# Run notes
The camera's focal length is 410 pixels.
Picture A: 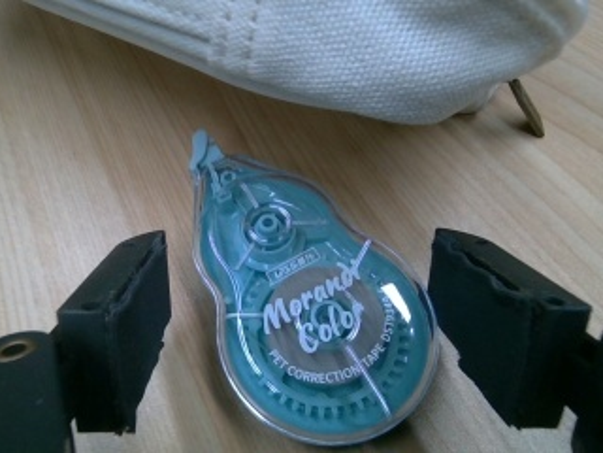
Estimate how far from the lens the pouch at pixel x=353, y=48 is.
Approximately 66 mm
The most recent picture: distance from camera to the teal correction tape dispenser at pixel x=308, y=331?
Approximately 98 mm
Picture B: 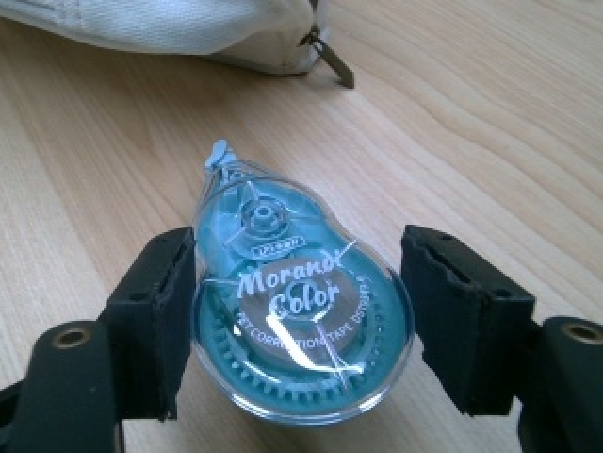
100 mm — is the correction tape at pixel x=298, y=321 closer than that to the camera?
Yes
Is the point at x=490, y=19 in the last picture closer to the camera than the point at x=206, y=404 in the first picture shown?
No
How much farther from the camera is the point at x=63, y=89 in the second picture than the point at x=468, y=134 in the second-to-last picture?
30 mm
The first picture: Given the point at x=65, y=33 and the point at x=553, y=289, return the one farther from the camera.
The point at x=65, y=33
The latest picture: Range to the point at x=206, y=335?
Approximately 84 mm
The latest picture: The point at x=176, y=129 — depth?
Approximately 167 mm
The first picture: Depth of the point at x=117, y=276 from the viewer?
Approximately 70 mm
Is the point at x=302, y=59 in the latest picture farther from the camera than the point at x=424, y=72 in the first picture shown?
Yes
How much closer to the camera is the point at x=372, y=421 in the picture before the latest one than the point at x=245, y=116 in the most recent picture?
79 mm
